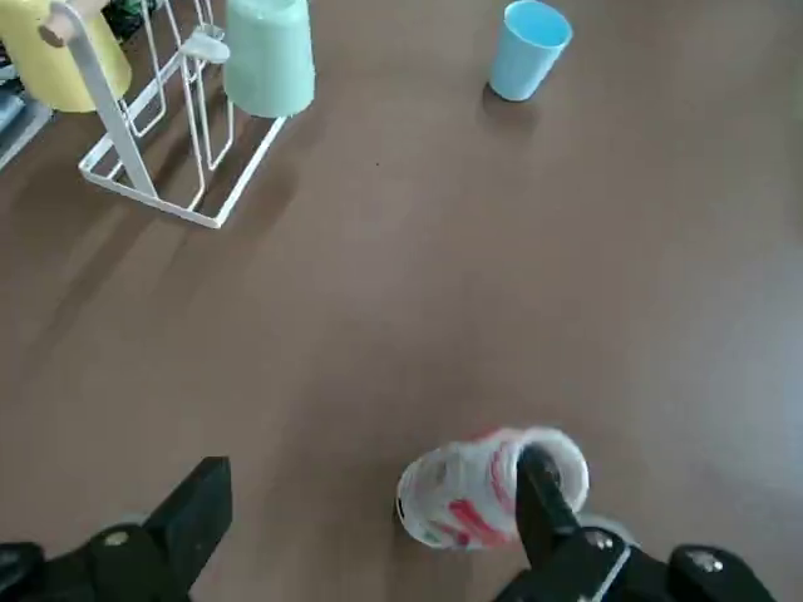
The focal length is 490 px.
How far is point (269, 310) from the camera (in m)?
0.418
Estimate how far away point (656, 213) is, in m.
0.552
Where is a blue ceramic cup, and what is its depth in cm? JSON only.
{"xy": [520, 74], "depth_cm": 54.9}
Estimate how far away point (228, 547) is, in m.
0.337
